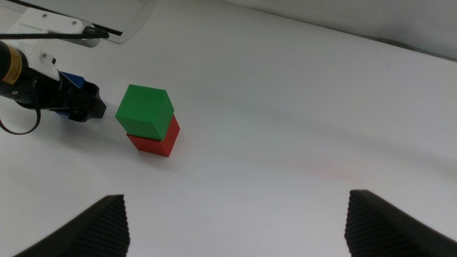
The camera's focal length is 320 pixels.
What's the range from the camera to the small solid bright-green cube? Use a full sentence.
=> The range from the camera to the small solid bright-green cube is 404 millimetres.
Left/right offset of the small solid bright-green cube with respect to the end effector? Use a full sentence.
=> The lateral move that lines the hand up with the small solid bright-green cube is 110 millimetres left.
